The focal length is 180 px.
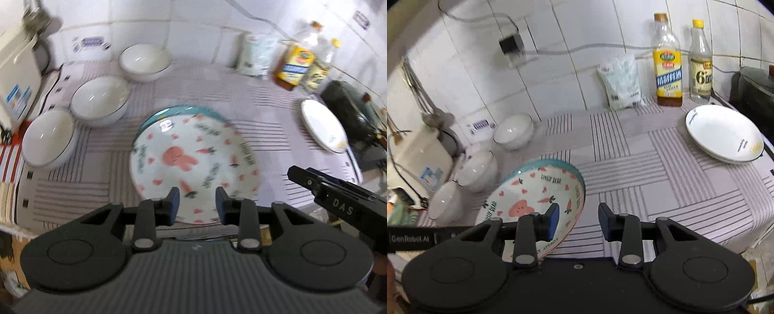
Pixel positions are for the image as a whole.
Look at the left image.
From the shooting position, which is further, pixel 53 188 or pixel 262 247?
pixel 53 188

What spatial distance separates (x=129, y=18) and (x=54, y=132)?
1.055 feet

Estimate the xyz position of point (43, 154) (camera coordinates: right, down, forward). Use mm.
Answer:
(-282, 9, 247)

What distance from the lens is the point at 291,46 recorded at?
43.5cm

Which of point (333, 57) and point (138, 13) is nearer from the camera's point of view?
point (138, 13)

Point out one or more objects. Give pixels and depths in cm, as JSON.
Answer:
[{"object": "teal-rimmed plate", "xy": [179, 112], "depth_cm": 33.5}, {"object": "rabbit plate", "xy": [193, 159], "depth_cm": 30.2}]

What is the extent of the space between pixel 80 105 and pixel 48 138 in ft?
0.30

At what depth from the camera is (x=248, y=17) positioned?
38.2 cm

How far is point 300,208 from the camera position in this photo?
312 millimetres

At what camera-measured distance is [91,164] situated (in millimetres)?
279

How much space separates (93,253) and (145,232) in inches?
0.94

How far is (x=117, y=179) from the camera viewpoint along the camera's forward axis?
10.88 inches

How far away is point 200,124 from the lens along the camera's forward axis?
336 mm

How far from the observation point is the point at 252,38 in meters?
0.42

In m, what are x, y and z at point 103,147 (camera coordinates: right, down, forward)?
(-0.167, -0.004, 0.300)

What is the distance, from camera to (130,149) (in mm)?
309

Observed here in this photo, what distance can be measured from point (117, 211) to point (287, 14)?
0.59 m

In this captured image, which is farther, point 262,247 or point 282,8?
point 282,8
